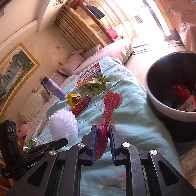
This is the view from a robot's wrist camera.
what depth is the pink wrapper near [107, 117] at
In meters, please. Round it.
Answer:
0.1 m
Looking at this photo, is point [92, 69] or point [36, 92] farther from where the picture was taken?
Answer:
point [36, 92]
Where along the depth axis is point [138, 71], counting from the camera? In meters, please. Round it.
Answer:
1.2 m
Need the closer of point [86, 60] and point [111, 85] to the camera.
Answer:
point [111, 85]
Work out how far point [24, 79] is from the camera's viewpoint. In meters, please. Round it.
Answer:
1.8 m
